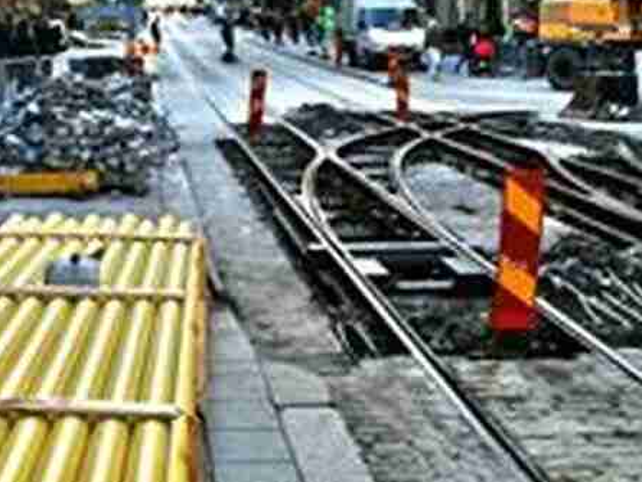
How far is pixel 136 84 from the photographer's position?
1214 inches

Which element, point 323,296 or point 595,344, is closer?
point 595,344

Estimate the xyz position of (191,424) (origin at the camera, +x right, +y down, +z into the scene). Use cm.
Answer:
(-41, 58, 606)

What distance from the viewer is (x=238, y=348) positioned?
421 inches

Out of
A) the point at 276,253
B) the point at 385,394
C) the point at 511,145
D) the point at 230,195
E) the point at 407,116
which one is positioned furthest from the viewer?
the point at 407,116

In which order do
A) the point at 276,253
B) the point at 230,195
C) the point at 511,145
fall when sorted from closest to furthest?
the point at 276,253 < the point at 230,195 < the point at 511,145

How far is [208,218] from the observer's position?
18644mm

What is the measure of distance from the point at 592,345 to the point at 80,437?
20.3 ft

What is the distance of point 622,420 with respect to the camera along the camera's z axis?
9.45 m

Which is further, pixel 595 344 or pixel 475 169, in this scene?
pixel 475 169

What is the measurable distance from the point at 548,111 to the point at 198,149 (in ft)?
38.0

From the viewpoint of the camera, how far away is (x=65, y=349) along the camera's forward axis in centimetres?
701

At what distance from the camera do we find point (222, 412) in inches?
351

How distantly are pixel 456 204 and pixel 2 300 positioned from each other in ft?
40.8

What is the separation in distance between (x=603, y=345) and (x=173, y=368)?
17.0ft

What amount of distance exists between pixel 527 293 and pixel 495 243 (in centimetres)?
508

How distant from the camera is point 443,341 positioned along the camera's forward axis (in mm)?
11772

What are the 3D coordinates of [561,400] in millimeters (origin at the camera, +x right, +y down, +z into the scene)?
(1225, 811, 9978)

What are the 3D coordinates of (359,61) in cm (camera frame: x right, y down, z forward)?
(132, -609, 6550)

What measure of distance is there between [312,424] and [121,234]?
2573mm

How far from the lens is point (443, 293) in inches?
545

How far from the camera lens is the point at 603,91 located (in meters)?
36.6

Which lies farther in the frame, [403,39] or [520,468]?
[403,39]
